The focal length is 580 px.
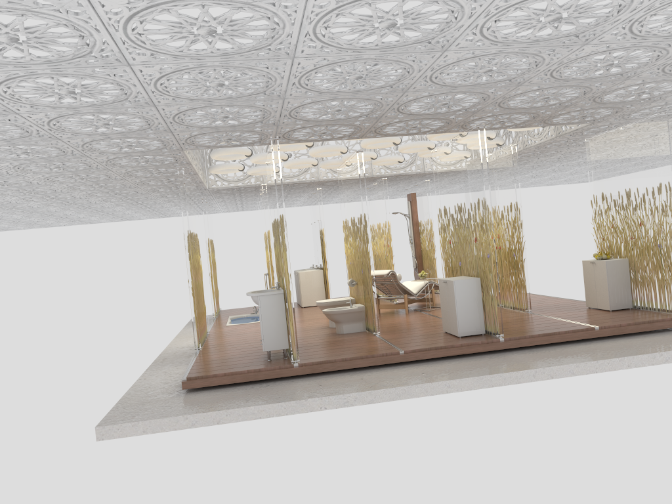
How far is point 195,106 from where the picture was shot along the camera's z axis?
18.8 feet

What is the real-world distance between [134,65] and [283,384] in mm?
3628

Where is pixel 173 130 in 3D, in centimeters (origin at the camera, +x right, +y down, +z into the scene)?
(-186, -139, 665)

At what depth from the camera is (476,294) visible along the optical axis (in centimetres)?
736

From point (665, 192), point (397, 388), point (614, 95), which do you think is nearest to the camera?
point (397, 388)

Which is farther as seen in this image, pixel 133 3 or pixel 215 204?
pixel 215 204

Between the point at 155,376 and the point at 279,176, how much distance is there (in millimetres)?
3106

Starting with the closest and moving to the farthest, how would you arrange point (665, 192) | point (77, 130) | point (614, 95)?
point (77, 130) → point (614, 95) → point (665, 192)

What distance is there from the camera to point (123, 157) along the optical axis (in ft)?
26.3

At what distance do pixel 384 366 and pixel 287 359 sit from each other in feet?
3.83

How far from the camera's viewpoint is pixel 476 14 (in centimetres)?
399

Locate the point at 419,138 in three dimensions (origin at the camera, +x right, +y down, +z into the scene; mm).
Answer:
(1923, -2637, 13478)

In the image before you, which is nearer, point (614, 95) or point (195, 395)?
point (195, 395)

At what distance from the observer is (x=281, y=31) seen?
397 cm

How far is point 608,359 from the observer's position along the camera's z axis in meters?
6.17

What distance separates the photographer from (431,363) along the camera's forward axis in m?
6.79

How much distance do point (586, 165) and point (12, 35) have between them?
14405 mm

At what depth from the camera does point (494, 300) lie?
23.1ft

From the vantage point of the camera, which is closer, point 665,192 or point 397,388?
point 397,388

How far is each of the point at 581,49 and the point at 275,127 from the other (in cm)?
348

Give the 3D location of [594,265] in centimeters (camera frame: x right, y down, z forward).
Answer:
(381, 20, 856)

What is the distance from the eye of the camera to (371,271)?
8269 mm

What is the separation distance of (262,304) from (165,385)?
1511 millimetres
